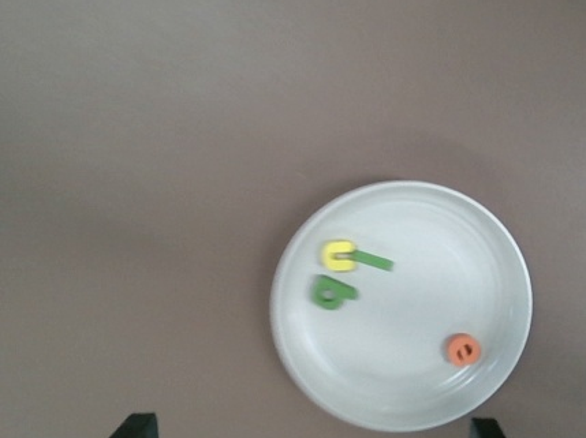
[request] Would the plate at (421,268) go between two walls 90 mm apart?
[reply] No
[request] Give me the range from the camera to the plate at (421,268).
[reply] 419 mm
